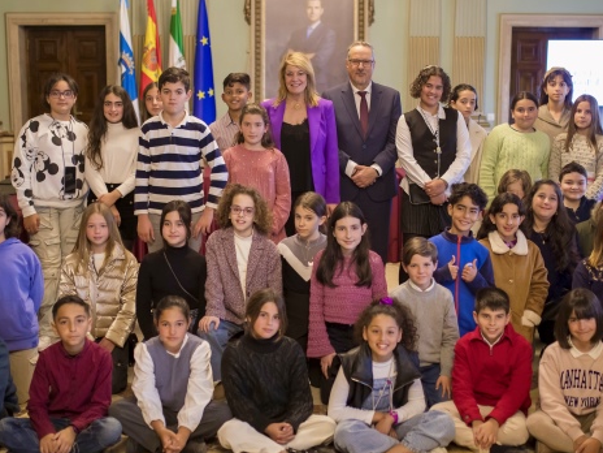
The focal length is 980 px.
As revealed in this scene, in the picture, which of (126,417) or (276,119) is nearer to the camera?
(126,417)

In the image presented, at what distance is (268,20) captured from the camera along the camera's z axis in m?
10.0

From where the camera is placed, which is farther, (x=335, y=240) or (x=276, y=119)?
(x=276, y=119)

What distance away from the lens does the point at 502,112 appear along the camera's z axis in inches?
401

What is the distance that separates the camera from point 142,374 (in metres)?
4.02

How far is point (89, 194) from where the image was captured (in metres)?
5.54

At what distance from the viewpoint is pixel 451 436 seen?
158 inches

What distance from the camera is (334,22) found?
10.0 metres

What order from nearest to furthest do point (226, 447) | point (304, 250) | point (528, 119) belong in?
point (226, 447) → point (304, 250) → point (528, 119)

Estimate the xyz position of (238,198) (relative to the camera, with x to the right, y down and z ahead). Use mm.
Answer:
(-299, -132, 4624)

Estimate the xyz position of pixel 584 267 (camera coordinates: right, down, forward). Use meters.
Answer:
(1.36, 0.20, 4.66)

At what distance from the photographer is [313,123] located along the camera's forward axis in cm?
526

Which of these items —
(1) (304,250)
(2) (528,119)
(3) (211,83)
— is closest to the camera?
(1) (304,250)

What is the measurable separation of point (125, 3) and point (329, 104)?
5115mm

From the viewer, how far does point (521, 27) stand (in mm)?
10198

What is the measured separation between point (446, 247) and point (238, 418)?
1.35m

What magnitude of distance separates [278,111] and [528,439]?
2.26 meters

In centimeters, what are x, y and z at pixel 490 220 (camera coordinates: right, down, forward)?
(95, -3, 489)

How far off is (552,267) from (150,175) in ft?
7.08

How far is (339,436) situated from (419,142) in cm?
205

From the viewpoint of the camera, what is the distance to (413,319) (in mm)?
4225

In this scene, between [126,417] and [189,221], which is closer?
[126,417]

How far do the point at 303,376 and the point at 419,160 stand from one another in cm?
184
